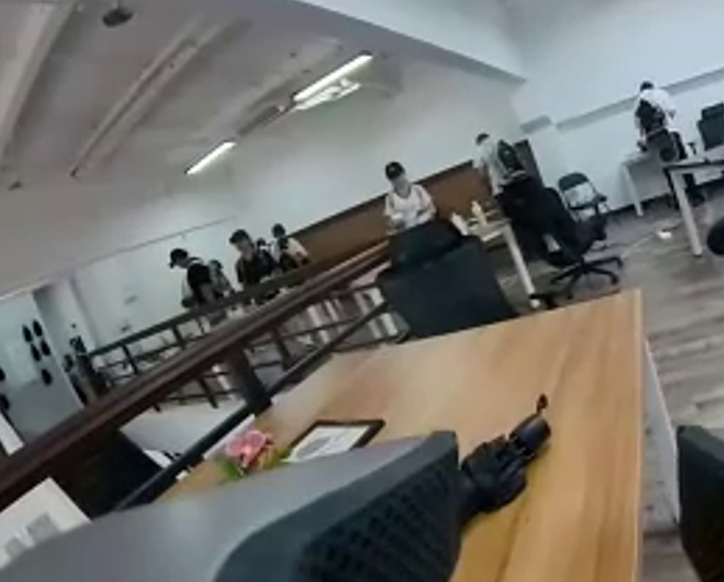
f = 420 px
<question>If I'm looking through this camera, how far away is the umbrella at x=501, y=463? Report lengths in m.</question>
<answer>Roughly 0.483 metres from the viewpoint.</answer>
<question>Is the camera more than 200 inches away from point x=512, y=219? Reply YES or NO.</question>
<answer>NO</answer>
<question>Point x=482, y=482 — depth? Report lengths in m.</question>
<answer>It's about 0.477 metres away.</answer>
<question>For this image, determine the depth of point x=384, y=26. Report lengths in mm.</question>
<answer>Roughly 2237 millimetres.</answer>
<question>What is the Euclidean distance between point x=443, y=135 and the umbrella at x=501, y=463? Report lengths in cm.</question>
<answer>approx 527.5 centimetres</answer>
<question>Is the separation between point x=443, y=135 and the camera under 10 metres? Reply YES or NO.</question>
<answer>YES</answer>
